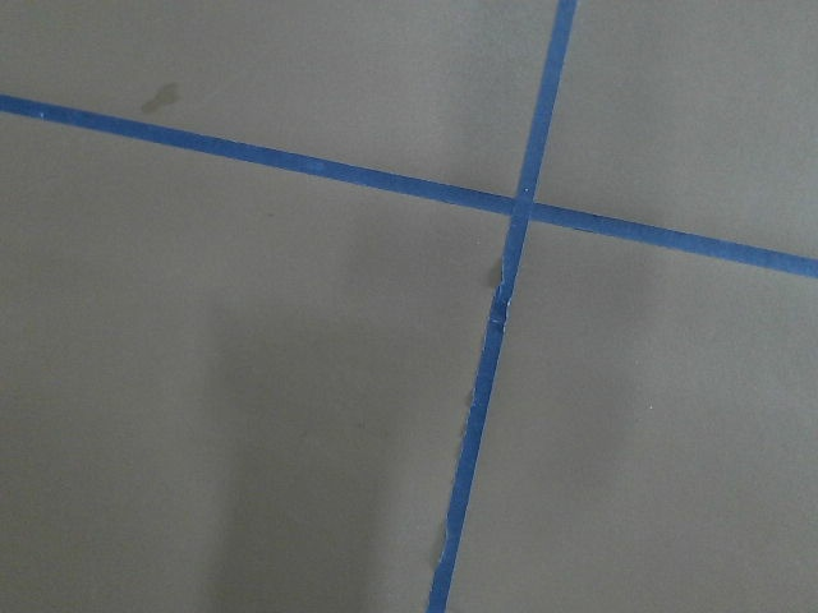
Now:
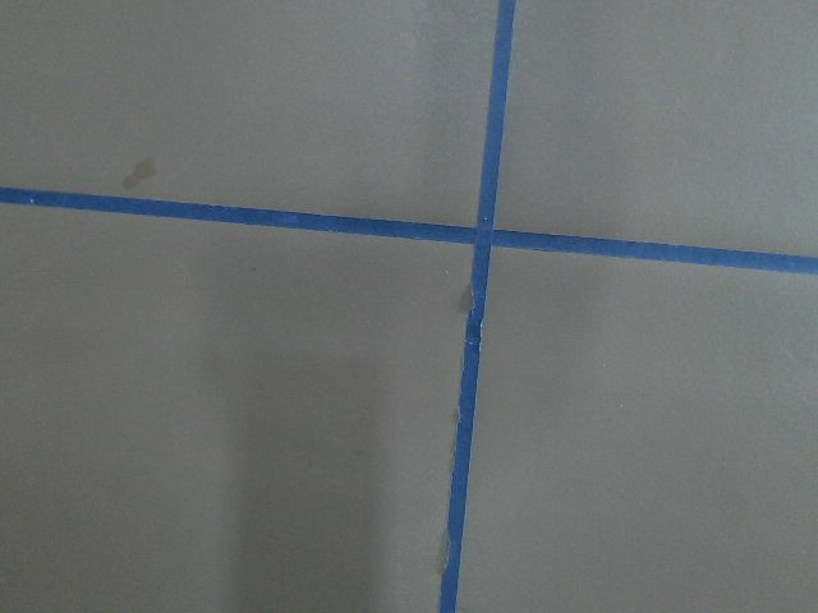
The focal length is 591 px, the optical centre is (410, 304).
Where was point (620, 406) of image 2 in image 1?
[649, 408]
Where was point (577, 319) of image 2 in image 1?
[612, 309]
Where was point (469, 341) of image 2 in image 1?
[493, 319]
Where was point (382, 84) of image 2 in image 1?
[432, 34]
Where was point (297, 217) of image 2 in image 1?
[323, 165]
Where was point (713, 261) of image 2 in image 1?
[767, 263]
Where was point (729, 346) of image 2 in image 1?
[773, 357]
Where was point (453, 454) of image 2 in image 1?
[461, 438]
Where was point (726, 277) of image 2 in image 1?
[778, 282]
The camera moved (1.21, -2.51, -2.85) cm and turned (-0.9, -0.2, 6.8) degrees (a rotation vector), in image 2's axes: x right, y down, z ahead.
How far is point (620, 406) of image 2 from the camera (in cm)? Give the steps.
Match in image 1: (649, 408)
Lens distortion: small
Corrected for the turn = (649, 408) rotated by (0.9, 0.2, -6.8) degrees = (661, 370)
Parallax in x = 661 − 620 = 41 px
Pixels from centre = 661 − 410 = 251 px
Depth = (focal length × move right − pixels from centre × move ahead) ÷ parallax = (591 × 1.21 − 251 × (-2.85)) ÷ 41 = (715.11 − (-715.35)) ÷ 41 = 1430.46 ÷ 41 = 34.9 cm
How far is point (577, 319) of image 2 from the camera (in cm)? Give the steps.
Match in image 1: (612, 309)
Lens distortion: small
Corrected for the turn = (612, 309) rotated by (0.9, 0.2, -6.8) degrees = (613, 276)
Parallax in y = 276 − 319 = -43 px
Pixels from centre = 276 − 304 = -28 px
Depth = (focal length × move down − pixels from centre × move ahead) ÷ parallax = (591 × (-2.51) − (-28) × (-2.85)) ÷ (-43) = (-1483.41 − 79.8) ÷ (-43) = -1563.21 ÷ (-43) = 36.4 cm
